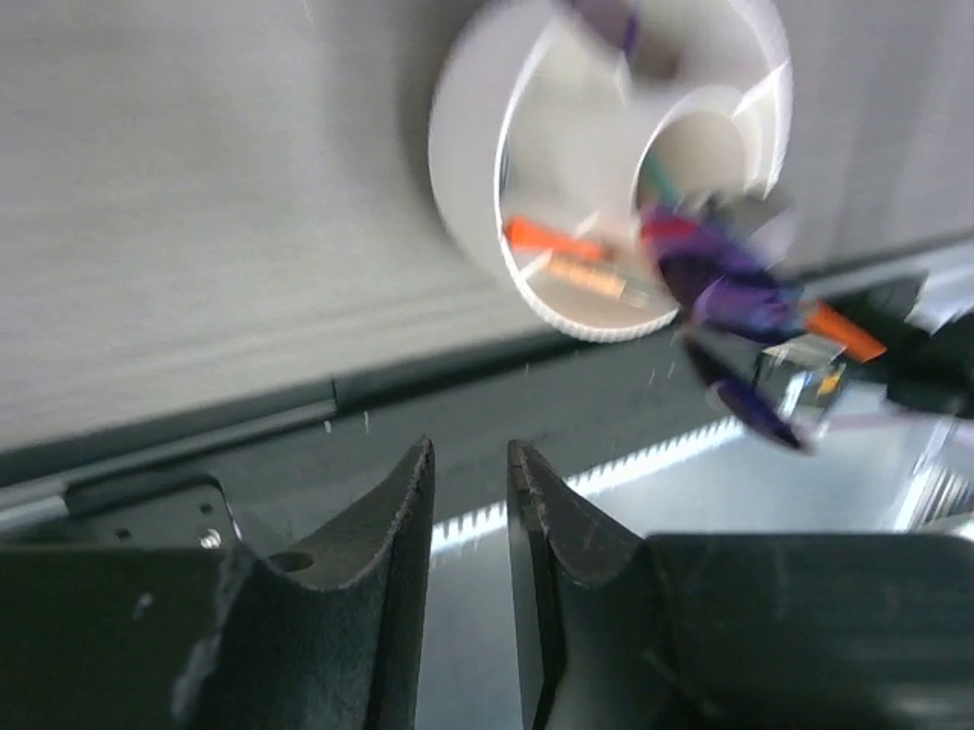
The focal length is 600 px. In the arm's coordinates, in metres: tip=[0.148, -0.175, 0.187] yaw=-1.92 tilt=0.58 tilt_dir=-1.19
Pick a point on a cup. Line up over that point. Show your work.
Cup: pixel (474, 183)
Where the gripper would land: (316, 247)
Gap right in the image ≈ 0.053 m
Gap up in the image ≈ 0.038 m
Image right, in the arm's axes = (cos(yaw), sin(yaw)) = (cos(-1.92), sin(-1.92)) = (-0.342, -0.940)
Image up, in the arm's axes = (-sin(yaw), cos(yaw)) = (0.940, -0.342)
Move = gap right × image right + gap up × image up = 0.053 × (-0.342, -0.940) + 0.038 × (0.940, -0.342) = (0.018, -0.063) m
New position = tip + move = (0.148, -0.175) + (0.018, -0.063) = (0.166, -0.238) m
Distance to move = √(0.018² + (-0.063)²) = 0.066 m
Lined up already (within 0.02 m)? 0.066 ≥ 0.02, so no
